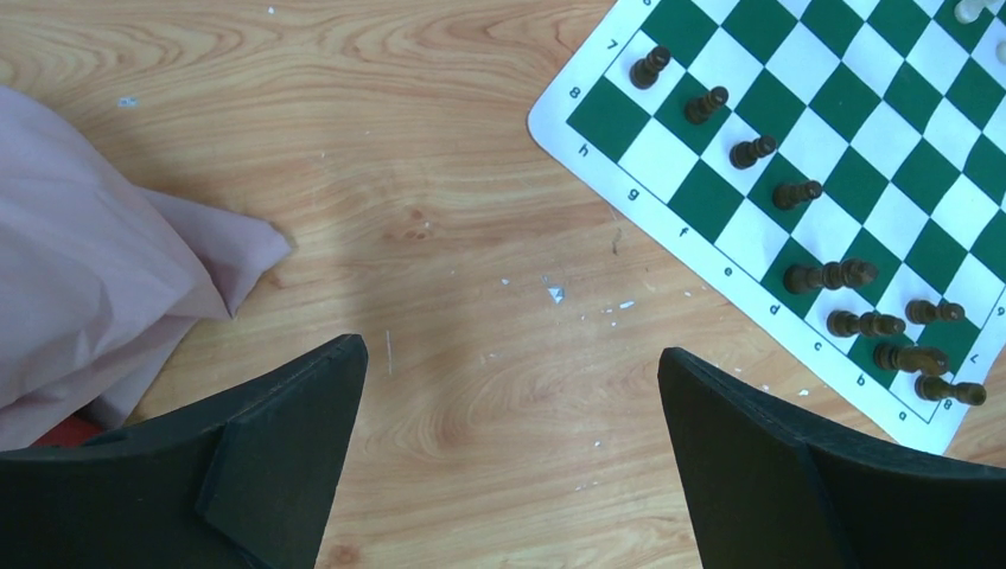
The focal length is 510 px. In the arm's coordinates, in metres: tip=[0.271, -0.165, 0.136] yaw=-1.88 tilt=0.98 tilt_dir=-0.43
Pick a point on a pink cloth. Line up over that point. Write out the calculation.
Pink cloth: pixel (131, 261)
Going straight down, the gripper lands at: (467, 346)
Gap right in the picture ≈ -0.122 m
Gap up in the picture ≈ 0.027 m
Picture right, in the arm's axes = (cos(yaw), sin(yaw)) = (cos(-1.88), sin(-1.88)) = (-0.304, -0.953)
Picture up, in the arm's axes = (-sin(yaw), cos(yaw)) = (0.953, -0.304)
Move = gap right × picture right + gap up × picture up = -0.122 × (-0.304, -0.953) + 0.027 × (0.953, -0.304) = (0.063, 0.108) m
New position = tip + move = (0.271, -0.165) + (0.063, 0.108) = (0.334, -0.057) m
Length of the move = √(0.063² + 0.108²) = 0.125 m
Already lined up (within 0.02 m)? 0.125 ≥ 0.02, so no
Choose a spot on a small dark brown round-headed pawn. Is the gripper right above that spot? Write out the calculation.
Small dark brown round-headed pawn: pixel (790, 195)
Going straight down, the gripper lands at: (467, 346)
Gap right in the picture ≈ 0.186 m
Gap up in the picture ≈ 0.092 m
Picture right, in the arm's axes = (cos(yaw), sin(yaw)) = (cos(-1.88), sin(-1.88)) = (-0.304, -0.953)
Picture up, in the arm's axes = (-sin(yaw), cos(yaw)) = (0.953, -0.304)
Move = gap right × picture right + gap up × picture up = 0.186 × (-0.304, -0.953) + 0.092 × (0.953, -0.304) = (0.031, -0.205) m
New position = tip + move = (0.271, -0.165) + (0.031, -0.205) = (0.302, -0.370) m
Length of the move = √(0.031² + (-0.205)²) = 0.207 m
Lined up (within 0.02 m)? 0.207 ≥ 0.02, so no
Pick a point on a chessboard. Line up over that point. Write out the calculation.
Chessboard: pixel (864, 80)
Going straight down, the gripper lands at: (467, 346)
Gap right in the picture ≈ 0.250 m
Gap up in the picture ≈ 0.174 m
Picture right, in the arm's axes = (cos(yaw), sin(yaw)) = (cos(-1.88), sin(-1.88)) = (-0.304, -0.953)
Picture up, in the arm's axes = (-sin(yaw), cos(yaw)) = (0.953, -0.304)
Move = gap right × picture right + gap up × picture up = 0.250 × (-0.304, -0.953) + 0.174 × (0.953, -0.304) = (0.090, -0.291) m
New position = tip + move = (0.271, -0.165) + (0.090, -0.291) = (0.361, -0.456) m
Length of the move = √(0.090² + (-0.291)²) = 0.305 m
Already lined up (within 0.02 m)? 0.305 ≥ 0.02, so no
